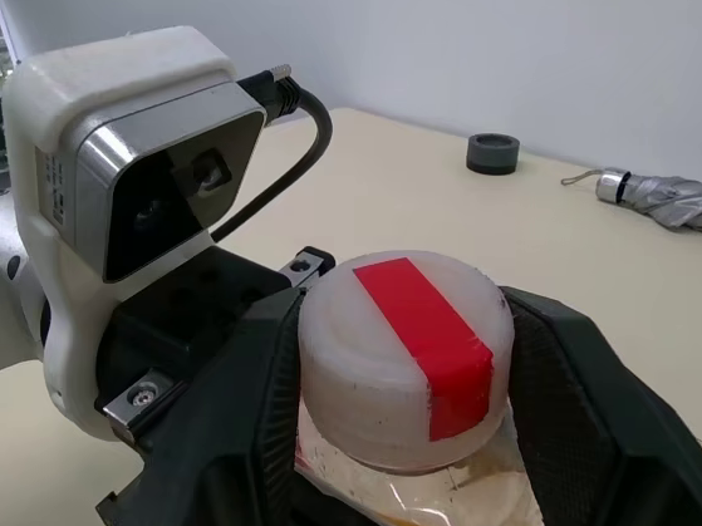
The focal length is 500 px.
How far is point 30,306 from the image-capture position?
15.8 centimetres

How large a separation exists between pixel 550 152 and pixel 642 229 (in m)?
0.199

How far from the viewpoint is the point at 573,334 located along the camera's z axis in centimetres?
7.6

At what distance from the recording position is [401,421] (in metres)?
0.079

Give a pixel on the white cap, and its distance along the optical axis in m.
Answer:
(403, 354), 0.079 m

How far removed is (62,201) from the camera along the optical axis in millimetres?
104

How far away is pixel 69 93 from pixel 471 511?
0.123m

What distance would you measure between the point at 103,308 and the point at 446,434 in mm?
102

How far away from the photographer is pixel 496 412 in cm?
8.5

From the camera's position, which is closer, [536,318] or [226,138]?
[536,318]

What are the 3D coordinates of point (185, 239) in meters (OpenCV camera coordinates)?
(-0.046, -0.007, 0.135)

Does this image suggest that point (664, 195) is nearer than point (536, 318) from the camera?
No

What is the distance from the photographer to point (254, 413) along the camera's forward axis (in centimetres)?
6.3

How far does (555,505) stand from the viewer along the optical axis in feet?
0.236

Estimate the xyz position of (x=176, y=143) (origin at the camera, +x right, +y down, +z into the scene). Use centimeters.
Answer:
(-3.5, -2.4, 9.9)

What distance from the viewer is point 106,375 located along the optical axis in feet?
0.464

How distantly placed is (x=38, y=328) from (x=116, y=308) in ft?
0.144

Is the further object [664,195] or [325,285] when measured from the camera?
[664,195]
